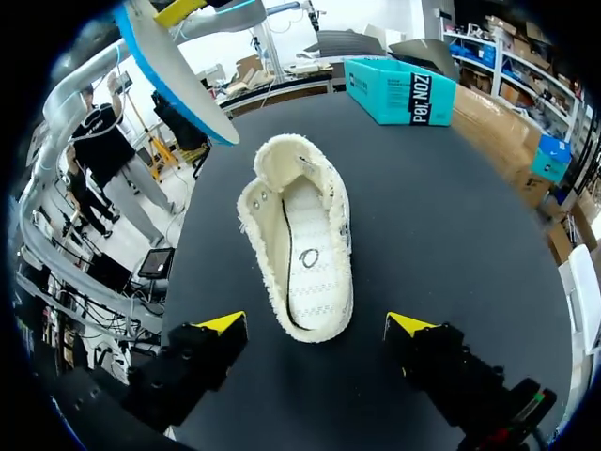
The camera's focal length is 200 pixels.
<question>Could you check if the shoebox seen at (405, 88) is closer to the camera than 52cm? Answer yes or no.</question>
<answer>yes</answer>
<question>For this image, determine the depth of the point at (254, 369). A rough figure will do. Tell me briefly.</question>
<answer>Looks like 18cm.</answer>
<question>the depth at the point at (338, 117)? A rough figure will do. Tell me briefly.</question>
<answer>45cm or so.</answer>
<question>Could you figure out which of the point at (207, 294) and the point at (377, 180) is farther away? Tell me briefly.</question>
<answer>The point at (377, 180) lies farther out.</answer>
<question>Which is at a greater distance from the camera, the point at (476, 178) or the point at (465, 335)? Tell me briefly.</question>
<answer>The farther one is the point at (476, 178).</answer>
